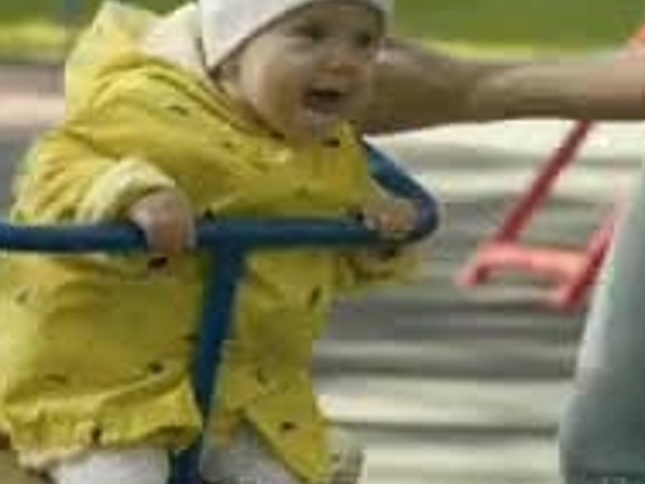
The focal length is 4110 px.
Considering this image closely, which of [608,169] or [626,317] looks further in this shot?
[608,169]

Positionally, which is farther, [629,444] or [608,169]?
[608,169]

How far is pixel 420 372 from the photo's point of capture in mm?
9278

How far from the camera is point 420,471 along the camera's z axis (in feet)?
26.1

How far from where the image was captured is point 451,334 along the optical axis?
9.89m

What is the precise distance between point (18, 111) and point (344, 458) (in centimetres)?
1142

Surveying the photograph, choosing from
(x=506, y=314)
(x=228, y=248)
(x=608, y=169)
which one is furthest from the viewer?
(x=608, y=169)

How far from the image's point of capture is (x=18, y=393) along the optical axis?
13.9 ft

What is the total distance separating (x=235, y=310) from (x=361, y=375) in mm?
4998

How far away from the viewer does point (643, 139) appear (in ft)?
49.5

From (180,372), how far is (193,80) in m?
0.31

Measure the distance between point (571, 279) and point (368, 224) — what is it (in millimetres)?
6525

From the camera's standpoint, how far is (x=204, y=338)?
405cm

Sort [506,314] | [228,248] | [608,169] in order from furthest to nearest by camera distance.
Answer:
[608,169]
[506,314]
[228,248]

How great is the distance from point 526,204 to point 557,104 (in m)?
6.84

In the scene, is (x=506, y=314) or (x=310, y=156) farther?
(x=506, y=314)

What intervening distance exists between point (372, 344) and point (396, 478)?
6.08 ft

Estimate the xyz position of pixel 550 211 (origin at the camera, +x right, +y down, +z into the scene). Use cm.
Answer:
(70, -10, 1264)

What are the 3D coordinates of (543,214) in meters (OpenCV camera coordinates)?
(0.68, -0.08, 12.55)

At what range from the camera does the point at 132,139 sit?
4076 mm

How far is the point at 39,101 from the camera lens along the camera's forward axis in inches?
636

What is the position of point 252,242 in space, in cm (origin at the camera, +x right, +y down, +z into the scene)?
(-7, 0, 389)

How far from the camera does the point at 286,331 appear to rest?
4.31 meters
